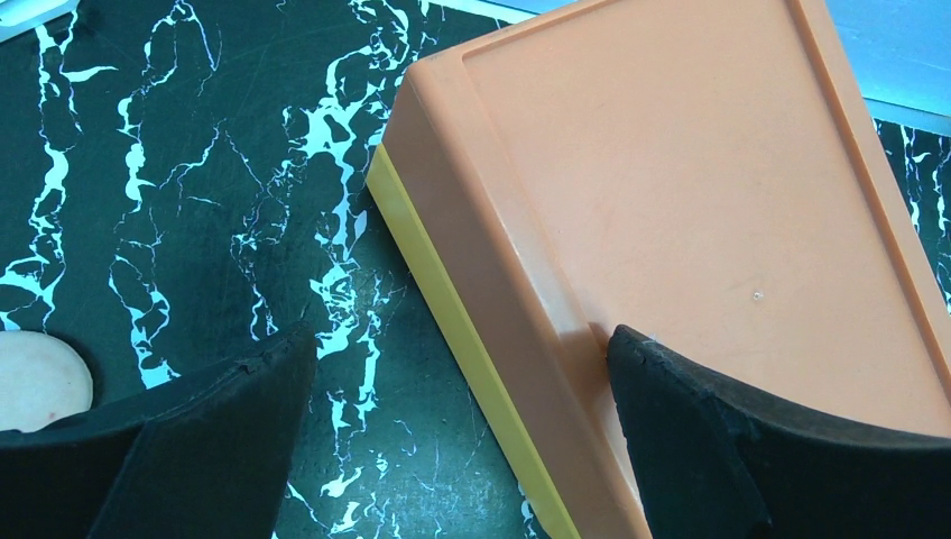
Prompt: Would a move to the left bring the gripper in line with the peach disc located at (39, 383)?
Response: yes

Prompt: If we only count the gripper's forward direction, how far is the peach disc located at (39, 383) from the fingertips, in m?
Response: 0.018

